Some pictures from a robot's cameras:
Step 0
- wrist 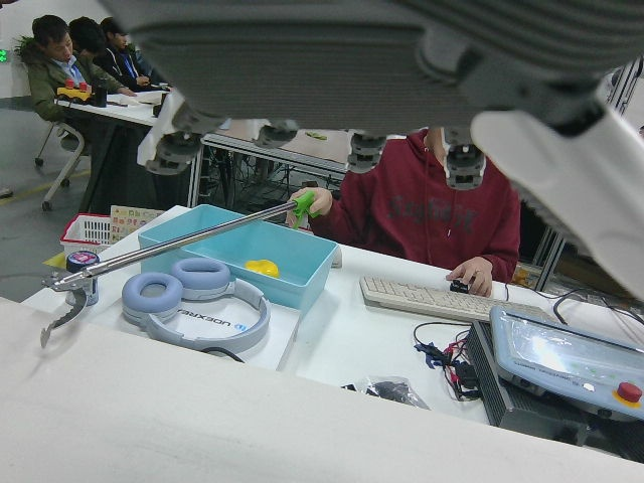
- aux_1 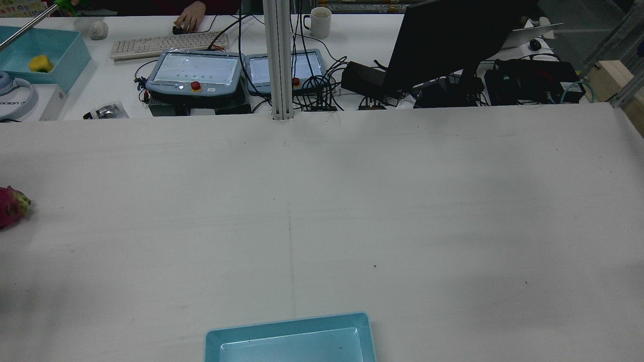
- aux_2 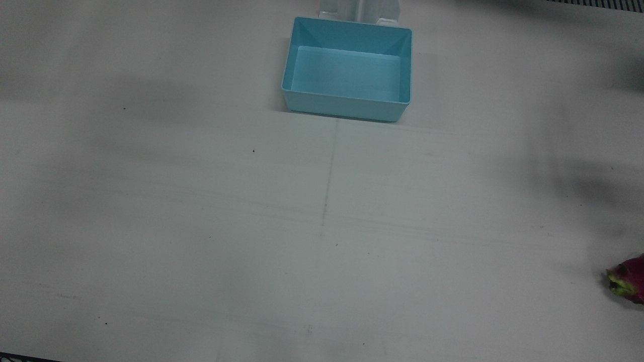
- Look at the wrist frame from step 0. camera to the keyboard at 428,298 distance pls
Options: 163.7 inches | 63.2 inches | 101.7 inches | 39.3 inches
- 39.3 inches
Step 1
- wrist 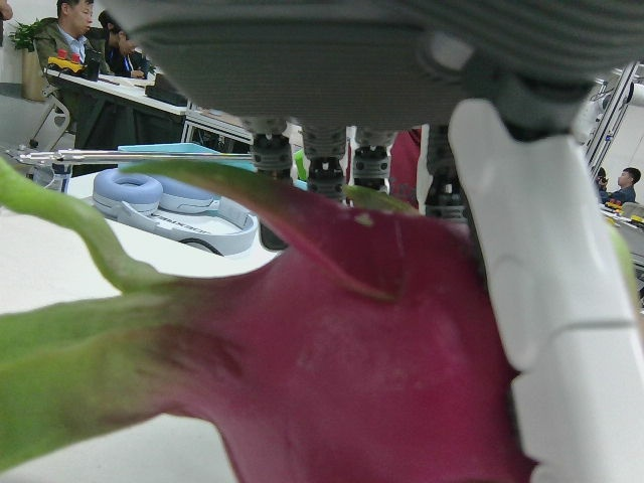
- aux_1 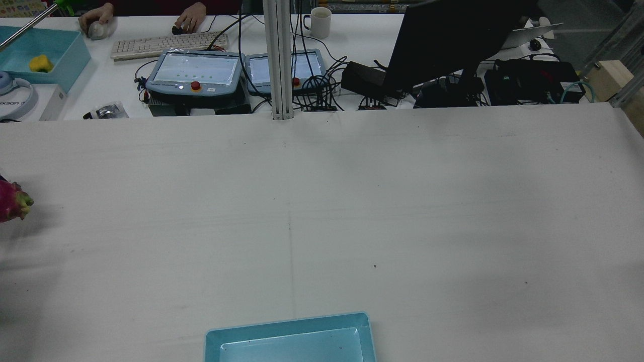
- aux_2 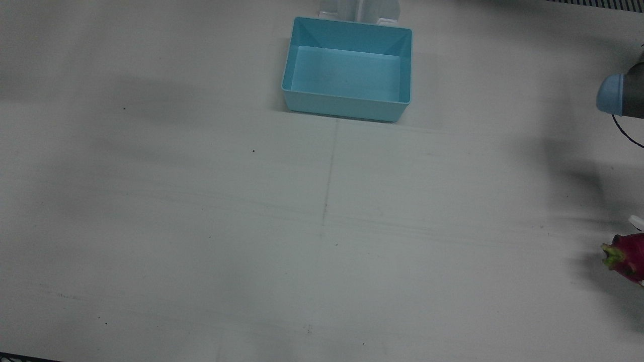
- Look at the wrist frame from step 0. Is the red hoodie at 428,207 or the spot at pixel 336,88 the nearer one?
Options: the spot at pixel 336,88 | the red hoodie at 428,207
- the spot at pixel 336,88
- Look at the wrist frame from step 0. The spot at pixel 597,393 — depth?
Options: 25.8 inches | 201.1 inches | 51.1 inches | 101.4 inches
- 25.8 inches
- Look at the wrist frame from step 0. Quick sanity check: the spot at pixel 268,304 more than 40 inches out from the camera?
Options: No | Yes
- No
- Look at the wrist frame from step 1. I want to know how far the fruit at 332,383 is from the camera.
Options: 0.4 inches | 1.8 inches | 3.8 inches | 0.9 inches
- 3.8 inches
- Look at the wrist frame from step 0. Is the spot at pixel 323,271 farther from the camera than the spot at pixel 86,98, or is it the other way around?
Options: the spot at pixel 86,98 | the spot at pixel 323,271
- the spot at pixel 86,98
